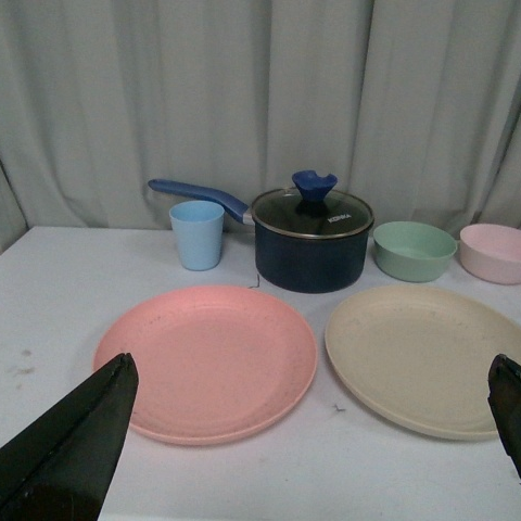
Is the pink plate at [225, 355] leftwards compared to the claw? yes
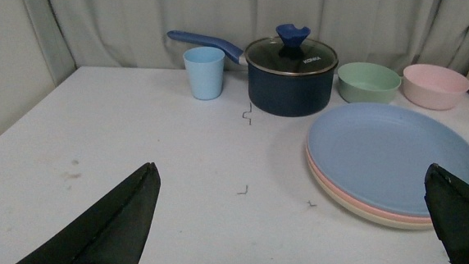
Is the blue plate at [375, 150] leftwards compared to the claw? no
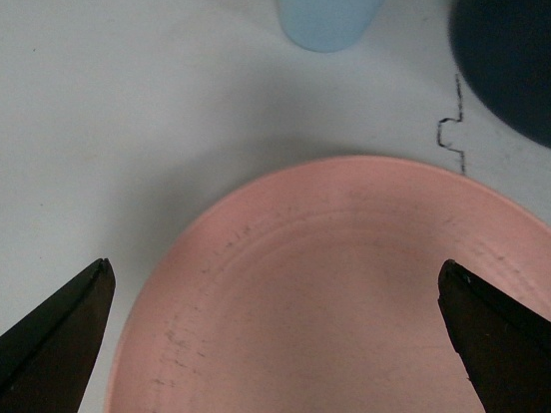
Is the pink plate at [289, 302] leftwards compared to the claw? no
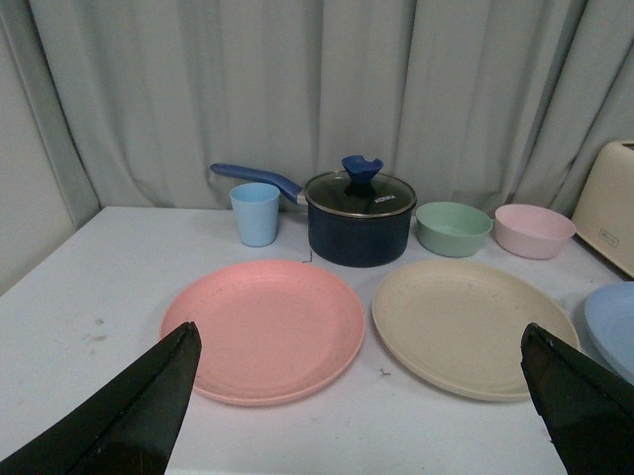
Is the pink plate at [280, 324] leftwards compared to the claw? yes
